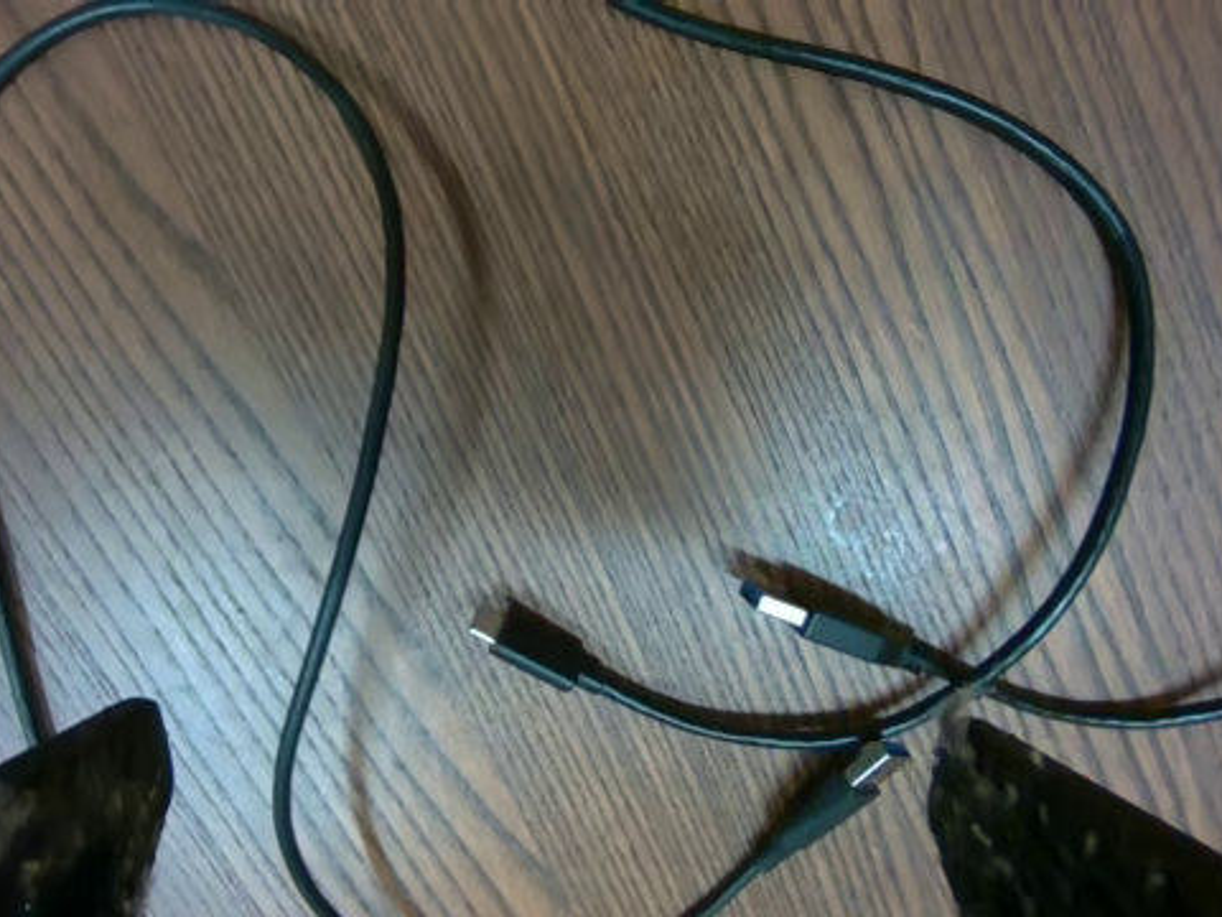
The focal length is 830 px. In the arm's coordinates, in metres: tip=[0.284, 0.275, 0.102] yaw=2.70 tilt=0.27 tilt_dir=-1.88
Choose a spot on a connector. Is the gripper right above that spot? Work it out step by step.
Connector: at (535, 645)
Going straight down, the gripper lands at: (575, 517)
Gap right in the image ~ -0.009 m
Gap up in the image ~ -0.031 m
Image right, in the arm's axes = (cos(yaw), sin(yaw)) = (cos(2.70), sin(2.70)) = (-0.904, 0.427)
Image up, in the arm's axes = (-sin(yaw), cos(yaw)) = (-0.427, -0.904)
Move = gap right * image right + gap up * image up = -0.009 * (-0.904, 0.427) + (-0.031) * (-0.427, -0.904) = (0.021, 0.024) m
New position = tip + move = (0.284, 0.275) + (0.021, 0.024) = (0.305, 0.299) m
Distance to move = sqrt(0.021**2 + 0.024**2) = 0.032 m
Lined up (within 0.02 m)? 0.032 >= 0.02, so no
